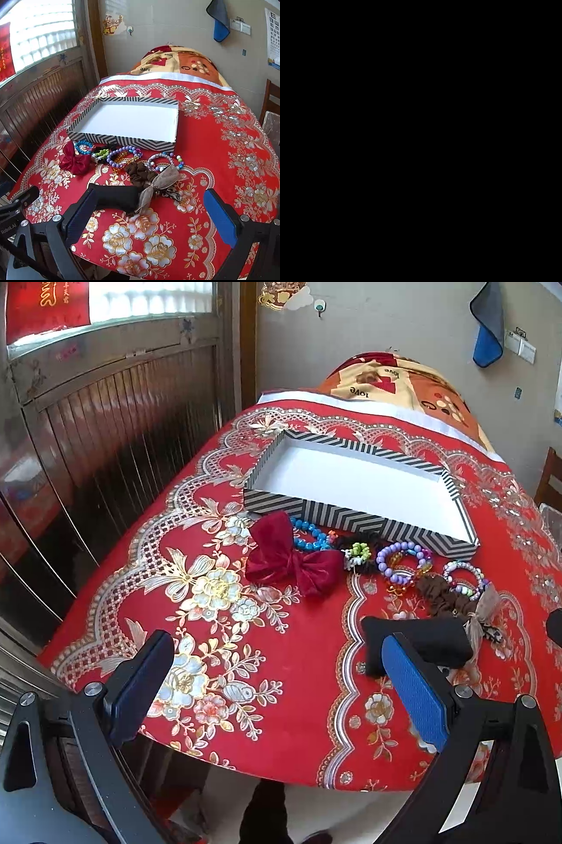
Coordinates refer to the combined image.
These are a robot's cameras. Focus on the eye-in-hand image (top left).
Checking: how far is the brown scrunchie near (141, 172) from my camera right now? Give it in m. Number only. 0.268
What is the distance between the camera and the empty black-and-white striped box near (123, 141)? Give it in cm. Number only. 33.4
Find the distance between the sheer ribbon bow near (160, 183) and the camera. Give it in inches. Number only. 9.2
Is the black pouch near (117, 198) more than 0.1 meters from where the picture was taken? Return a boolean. True
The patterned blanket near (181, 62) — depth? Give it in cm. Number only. 66.7
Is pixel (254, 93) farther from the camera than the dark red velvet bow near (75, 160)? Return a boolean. True
